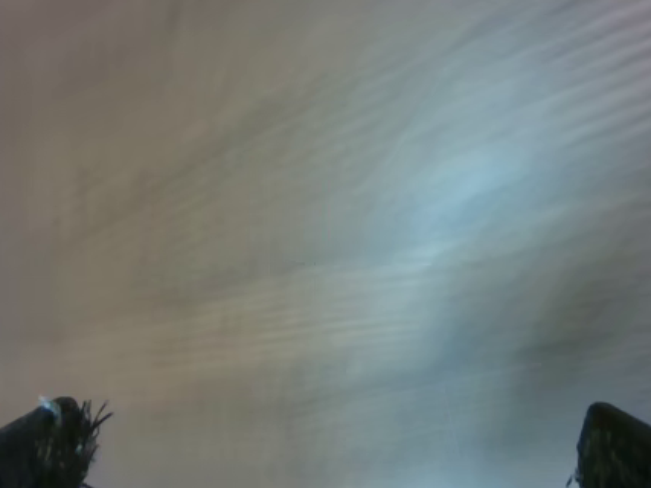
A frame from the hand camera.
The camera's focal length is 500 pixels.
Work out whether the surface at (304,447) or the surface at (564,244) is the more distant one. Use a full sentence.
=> When the surface at (304,447) and the surface at (564,244) are compared by camera distance, the farther is the surface at (304,447).
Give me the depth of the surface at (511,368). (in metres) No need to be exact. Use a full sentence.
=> In camera coordinates, the surface at (511,368) has a depth of 0.29m.
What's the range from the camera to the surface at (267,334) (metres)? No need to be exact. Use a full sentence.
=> As far as I can tell, the surface at (267,334) is 0.35m from the camera.
